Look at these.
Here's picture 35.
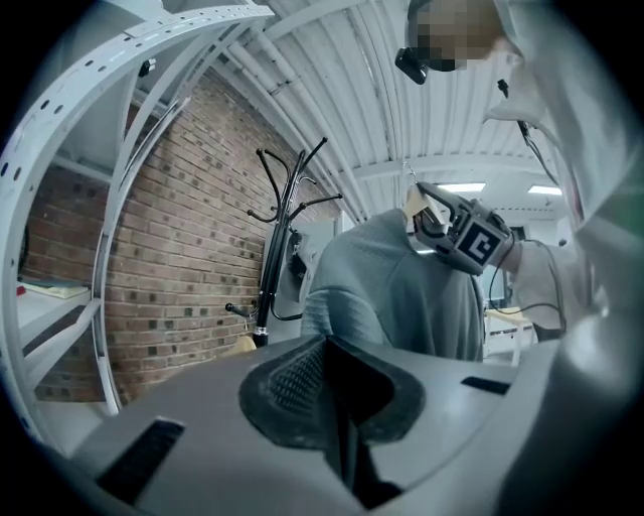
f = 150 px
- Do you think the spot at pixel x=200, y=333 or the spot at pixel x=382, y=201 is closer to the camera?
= spot at pixel x=200, y=333
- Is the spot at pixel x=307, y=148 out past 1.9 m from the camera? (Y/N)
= N
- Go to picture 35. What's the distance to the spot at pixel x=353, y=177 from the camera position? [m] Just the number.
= 1.86
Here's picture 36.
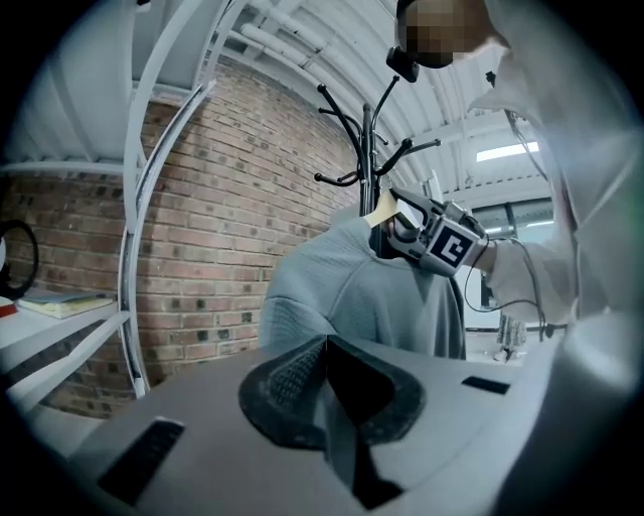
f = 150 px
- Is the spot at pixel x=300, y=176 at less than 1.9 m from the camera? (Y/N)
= Y
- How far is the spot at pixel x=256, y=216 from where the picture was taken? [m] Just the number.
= 0.63
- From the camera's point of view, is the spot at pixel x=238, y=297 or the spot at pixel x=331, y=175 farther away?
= spot at pixel x=331, y=175
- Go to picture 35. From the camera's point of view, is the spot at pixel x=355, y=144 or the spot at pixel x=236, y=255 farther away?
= spot at pixel x=355, y=144
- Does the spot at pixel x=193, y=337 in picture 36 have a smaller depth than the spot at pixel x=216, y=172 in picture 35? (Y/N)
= Y
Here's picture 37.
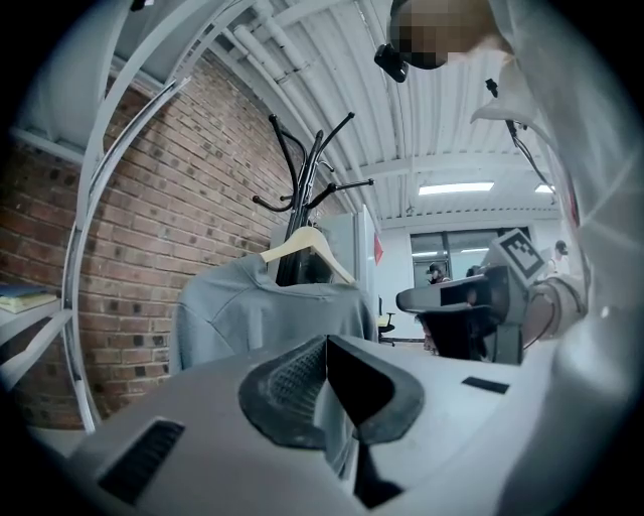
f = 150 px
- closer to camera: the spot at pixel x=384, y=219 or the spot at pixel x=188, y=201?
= spot at pixel x=188, y=201
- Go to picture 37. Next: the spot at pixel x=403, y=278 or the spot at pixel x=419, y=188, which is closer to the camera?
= spot at pixel x=419, y=188
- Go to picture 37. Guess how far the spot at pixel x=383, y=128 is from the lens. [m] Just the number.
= 1.38
